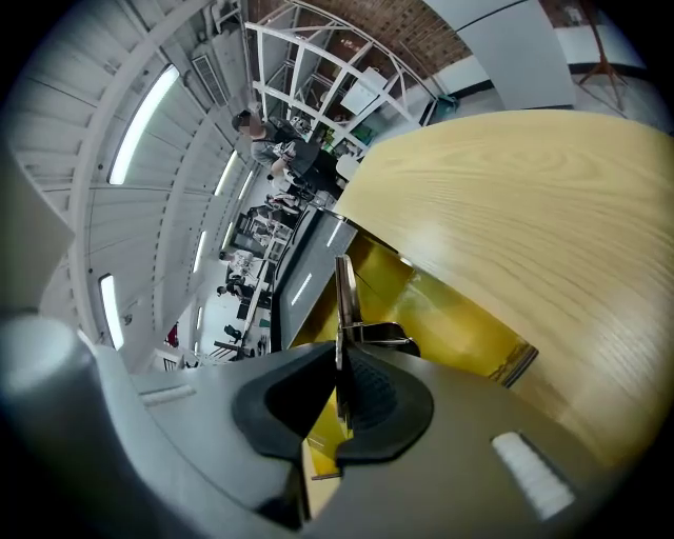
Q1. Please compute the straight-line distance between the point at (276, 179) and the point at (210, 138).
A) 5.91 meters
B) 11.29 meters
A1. A) 5.91 meters

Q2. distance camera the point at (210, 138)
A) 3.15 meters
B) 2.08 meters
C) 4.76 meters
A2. C) 4.76 meters

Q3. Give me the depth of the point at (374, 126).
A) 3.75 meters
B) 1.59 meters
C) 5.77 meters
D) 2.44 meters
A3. A) 3.75 meters

